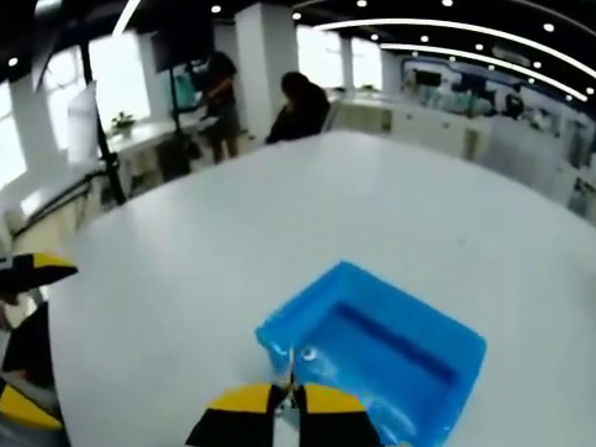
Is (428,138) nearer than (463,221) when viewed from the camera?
No

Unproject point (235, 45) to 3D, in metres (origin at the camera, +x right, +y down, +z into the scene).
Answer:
(-0.971, -2.997, 3.516)

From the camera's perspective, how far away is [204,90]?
199.3cm

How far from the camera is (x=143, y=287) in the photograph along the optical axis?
318 mm

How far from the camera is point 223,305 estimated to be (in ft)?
0.950

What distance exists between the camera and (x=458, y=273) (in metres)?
0.318

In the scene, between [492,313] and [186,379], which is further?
[492,313]

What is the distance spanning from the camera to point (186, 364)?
0.218 meters

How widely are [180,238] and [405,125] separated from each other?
253.6cm

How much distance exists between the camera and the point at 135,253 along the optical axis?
1.277ft

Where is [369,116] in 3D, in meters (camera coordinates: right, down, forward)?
(1.025, -1.548, 3.447)

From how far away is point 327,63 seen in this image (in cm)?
469.2

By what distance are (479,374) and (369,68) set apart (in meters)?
6.416

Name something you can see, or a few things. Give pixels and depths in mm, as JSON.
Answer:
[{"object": "small washer", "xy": [307, 353], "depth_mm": 229}, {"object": "blue container", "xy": [380, 353], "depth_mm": 224}]

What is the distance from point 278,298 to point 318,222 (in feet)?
0.586

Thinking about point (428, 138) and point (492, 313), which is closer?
point (492, 313)

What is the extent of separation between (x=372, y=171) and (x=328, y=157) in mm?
160

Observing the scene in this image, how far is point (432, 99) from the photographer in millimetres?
4179
